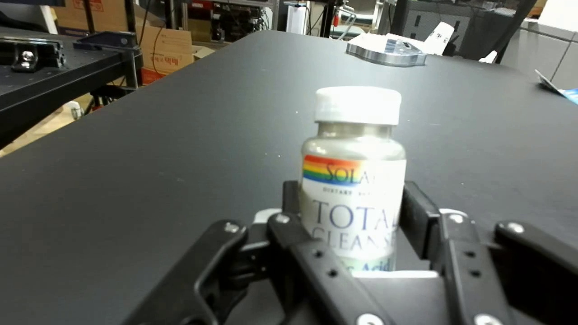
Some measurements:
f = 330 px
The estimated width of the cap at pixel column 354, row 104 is 16 mm.
